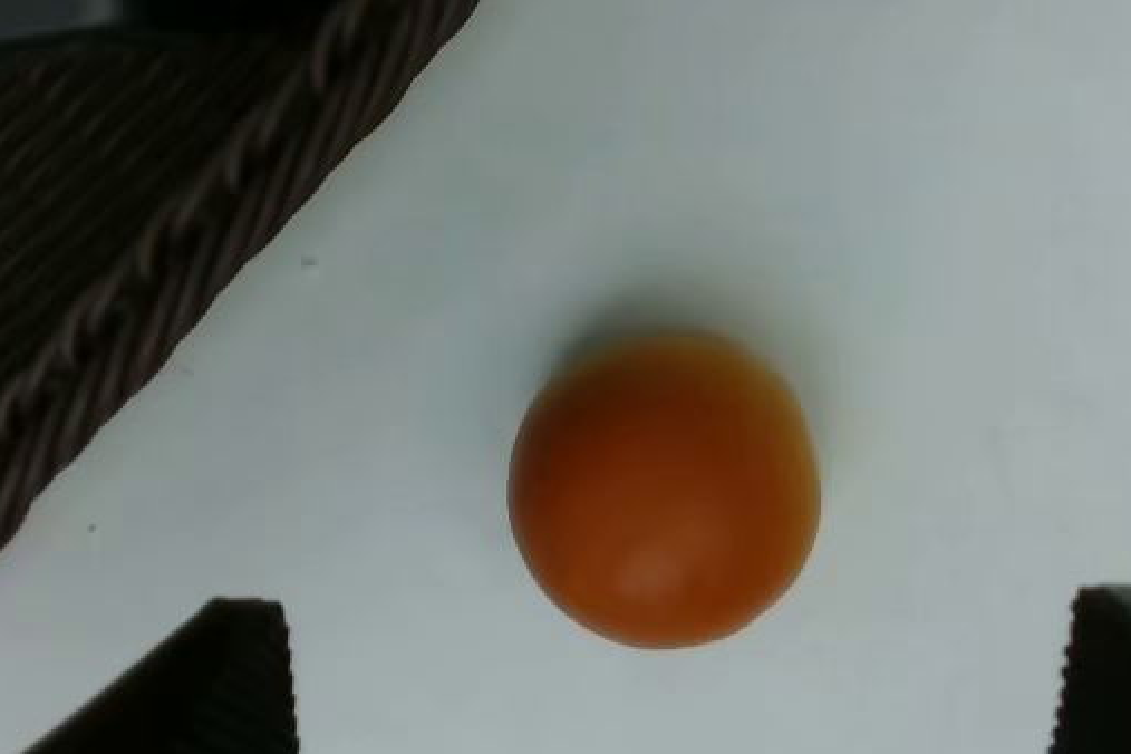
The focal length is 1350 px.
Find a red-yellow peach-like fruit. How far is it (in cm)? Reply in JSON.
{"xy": [663, 487], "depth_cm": 26.8}
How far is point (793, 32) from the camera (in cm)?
29.8
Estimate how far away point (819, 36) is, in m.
0.297
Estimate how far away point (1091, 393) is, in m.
0.305
